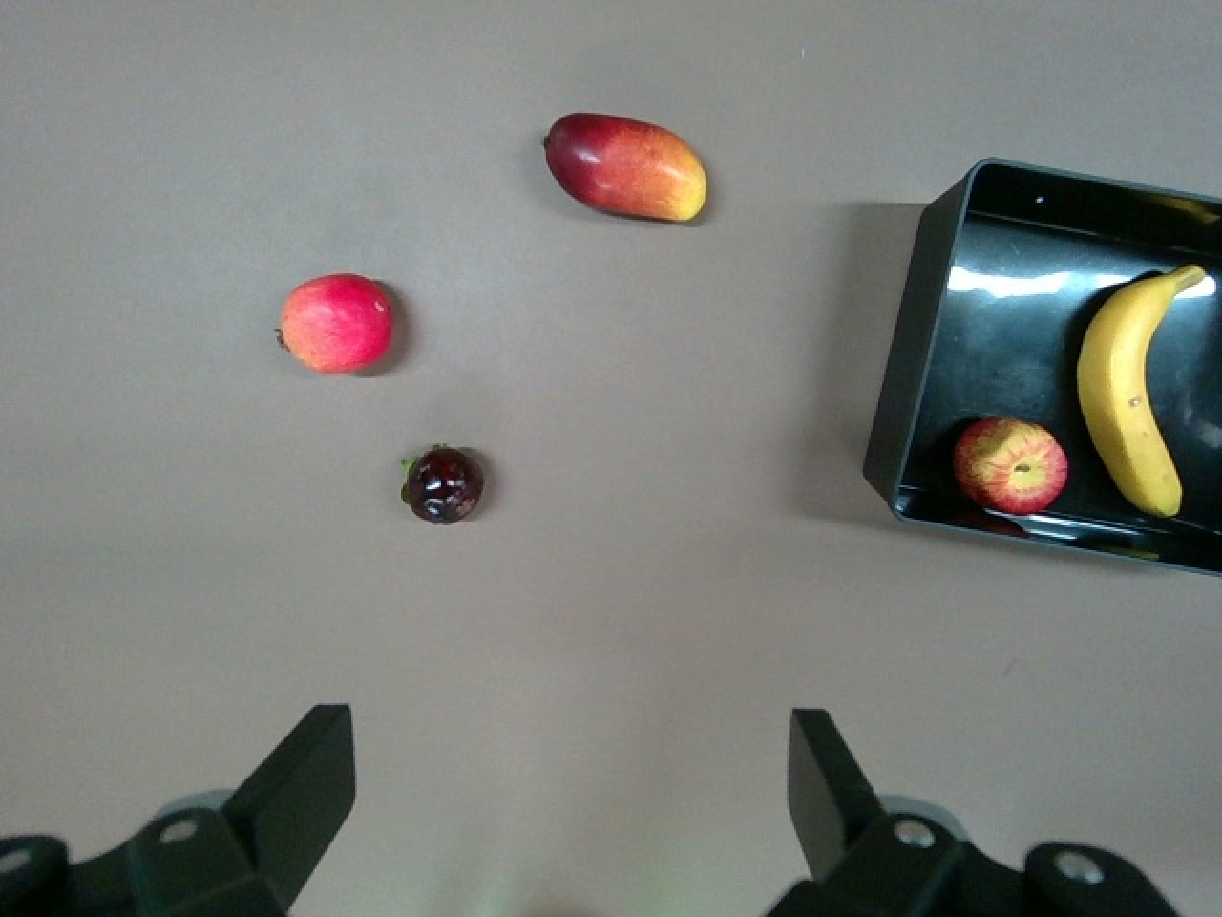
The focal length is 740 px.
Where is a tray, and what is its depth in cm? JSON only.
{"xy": [913, 381], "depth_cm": 51.4}
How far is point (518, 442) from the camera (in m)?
0.608
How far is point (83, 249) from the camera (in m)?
0.590
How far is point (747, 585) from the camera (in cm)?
62.5
